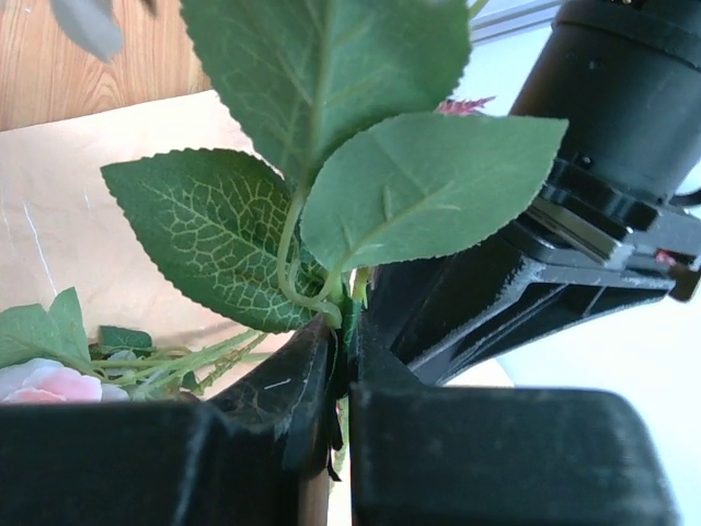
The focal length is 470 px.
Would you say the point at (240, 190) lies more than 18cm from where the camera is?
no
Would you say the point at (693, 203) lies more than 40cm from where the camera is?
no
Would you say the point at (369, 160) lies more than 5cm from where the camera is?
yes
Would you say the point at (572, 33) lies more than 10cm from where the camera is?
yes
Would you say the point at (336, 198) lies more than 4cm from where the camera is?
yes
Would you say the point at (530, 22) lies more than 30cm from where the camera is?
yes
